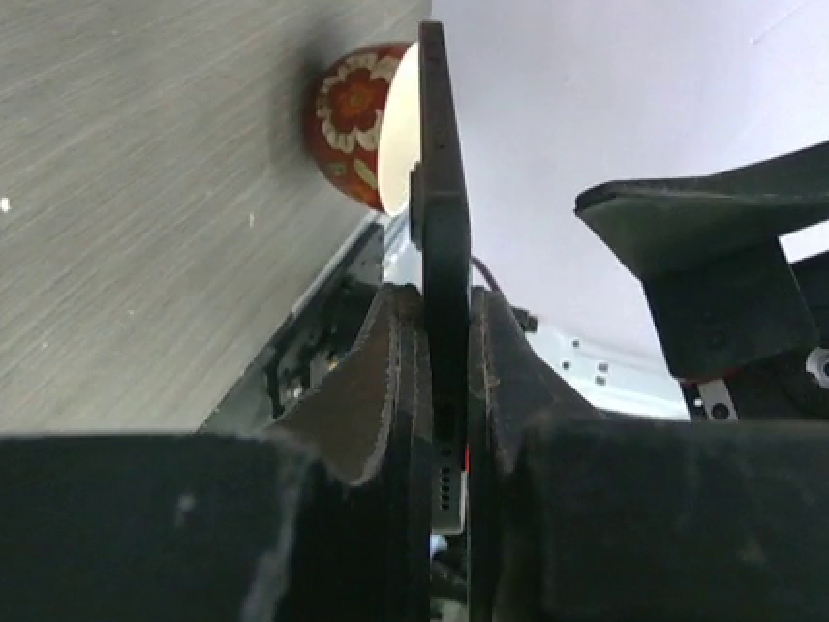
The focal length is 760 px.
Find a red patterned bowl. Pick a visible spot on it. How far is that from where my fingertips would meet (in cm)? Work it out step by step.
Where the fingertips would meet: at (445, 299), depth: about 14.9 cm
Red patterned bowl: at (351, 115), depth: about 45.8 cm
Forward = object depth - fingertip depth = 45.8 - 14.9 = 30.9 cm
Right of the fingertips: about -6.4 cm
Down from the fingertips: about -7.3 cm
Straight-line distance = sqrt(forward^2 + right^2 + down^2) = sqrt(30.9^2 + (-6.4)^2 + (-7.3)^2) = 32.4 cm
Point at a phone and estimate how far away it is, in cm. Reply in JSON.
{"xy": [430, 181], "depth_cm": 12.8}
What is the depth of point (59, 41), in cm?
27.4
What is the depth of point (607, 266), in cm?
88.9
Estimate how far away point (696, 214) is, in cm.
23.1
